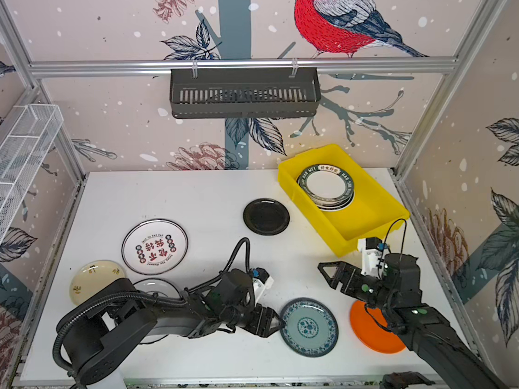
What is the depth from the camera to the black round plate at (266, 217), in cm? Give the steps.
True span ≈ 15.5 cm
Edges: (242, 217), (290, 217)
Span in pixels = 290 - 242 = 48 px
Focal length ≈ 340 px
Distance from the camera = focal length * true span / span in pixels = 340 * 15.5 / 48 = 109.8 cm
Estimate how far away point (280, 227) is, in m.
1.072
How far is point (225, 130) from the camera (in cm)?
117.2
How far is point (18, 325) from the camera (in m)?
0.920
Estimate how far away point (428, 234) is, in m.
1.124
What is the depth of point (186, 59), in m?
0.988
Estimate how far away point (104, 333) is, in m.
0.483
